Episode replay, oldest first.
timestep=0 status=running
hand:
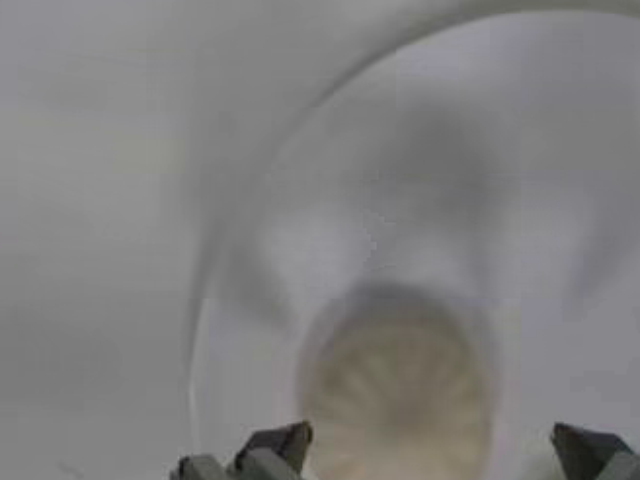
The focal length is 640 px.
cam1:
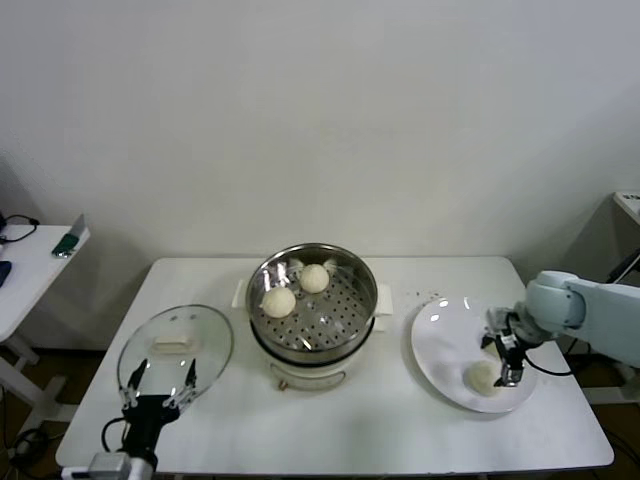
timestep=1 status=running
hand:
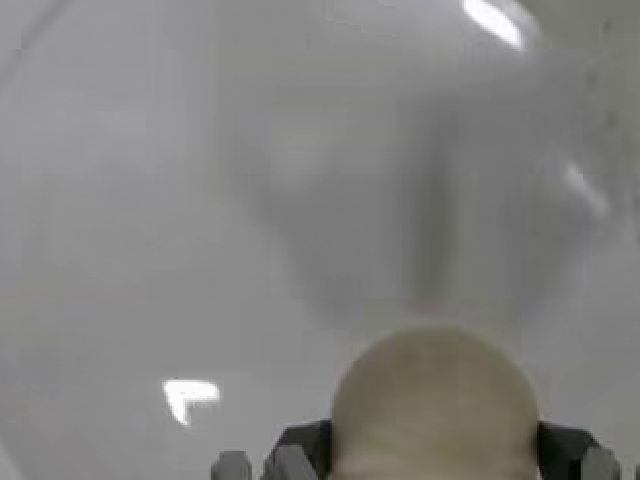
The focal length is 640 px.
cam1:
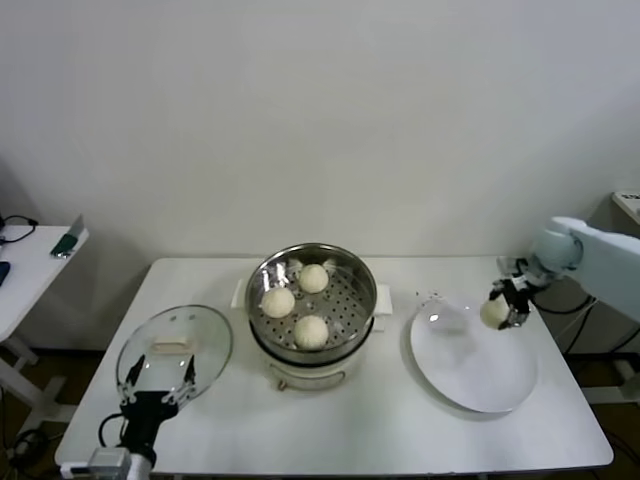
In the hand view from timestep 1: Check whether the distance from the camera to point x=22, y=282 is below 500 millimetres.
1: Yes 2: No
1
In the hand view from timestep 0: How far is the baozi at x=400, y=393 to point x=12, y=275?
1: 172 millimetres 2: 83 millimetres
1
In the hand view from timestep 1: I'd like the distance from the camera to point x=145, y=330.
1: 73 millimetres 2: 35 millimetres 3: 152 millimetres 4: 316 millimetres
4
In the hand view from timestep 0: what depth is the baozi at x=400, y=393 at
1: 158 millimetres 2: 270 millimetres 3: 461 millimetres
2
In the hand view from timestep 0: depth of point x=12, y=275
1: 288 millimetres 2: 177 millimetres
1
